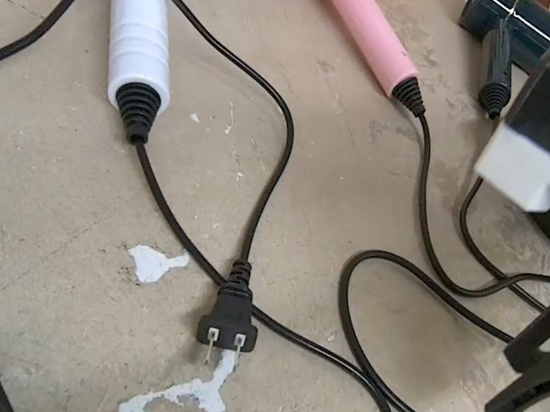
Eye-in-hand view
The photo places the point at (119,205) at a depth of 0.284 meters.
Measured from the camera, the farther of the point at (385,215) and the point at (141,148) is the point at (385,215).
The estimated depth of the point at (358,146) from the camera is 0.401 meters.
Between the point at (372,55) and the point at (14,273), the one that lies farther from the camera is the point at (372,55).
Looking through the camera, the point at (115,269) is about 0.261 meters away.
